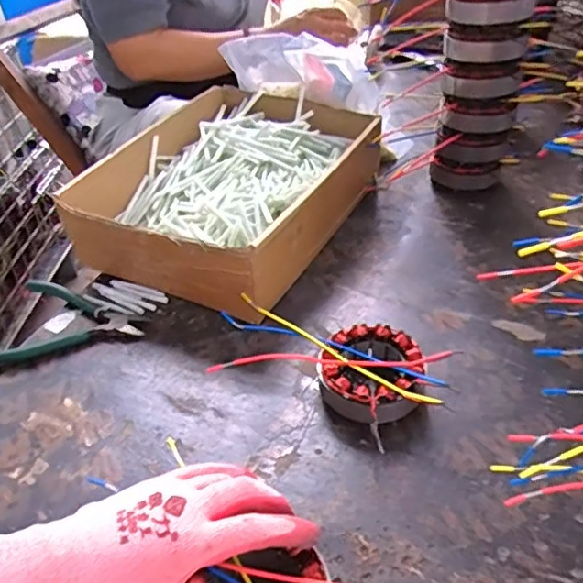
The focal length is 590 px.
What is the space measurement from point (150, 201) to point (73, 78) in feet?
2.083

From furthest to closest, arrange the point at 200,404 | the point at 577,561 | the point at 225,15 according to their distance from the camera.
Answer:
1. the point at 225,15
2. the point at 200,404
3. the point at 577,561

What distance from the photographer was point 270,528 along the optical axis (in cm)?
34.7

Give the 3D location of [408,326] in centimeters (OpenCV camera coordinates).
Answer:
(11.0, 3.3, 56.1)

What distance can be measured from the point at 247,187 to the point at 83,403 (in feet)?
0.938

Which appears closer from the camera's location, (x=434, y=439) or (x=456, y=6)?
(x=434, y=439)

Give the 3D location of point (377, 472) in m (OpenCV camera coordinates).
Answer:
(0.065, 0.136, 0.447)

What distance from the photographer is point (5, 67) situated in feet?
3.727

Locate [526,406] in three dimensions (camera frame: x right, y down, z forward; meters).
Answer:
(0.193, 0.094, 0.487)

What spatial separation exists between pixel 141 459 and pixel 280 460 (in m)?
0.110

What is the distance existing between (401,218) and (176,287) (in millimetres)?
277

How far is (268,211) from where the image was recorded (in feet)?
2.026

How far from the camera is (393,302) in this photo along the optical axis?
590 millimetres

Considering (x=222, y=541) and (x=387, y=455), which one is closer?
(x=222, y=541)

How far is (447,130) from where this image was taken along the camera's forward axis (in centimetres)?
69.5

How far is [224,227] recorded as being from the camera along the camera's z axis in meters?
0.615

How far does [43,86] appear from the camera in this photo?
1.132 meters

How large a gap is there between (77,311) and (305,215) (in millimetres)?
249

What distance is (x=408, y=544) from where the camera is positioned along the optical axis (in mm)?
403

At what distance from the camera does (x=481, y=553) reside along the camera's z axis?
39.6 cm

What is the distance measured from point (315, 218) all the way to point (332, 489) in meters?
0.282

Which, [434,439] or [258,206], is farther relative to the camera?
[258,206]

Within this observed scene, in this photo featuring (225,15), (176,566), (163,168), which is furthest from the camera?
(225,15)
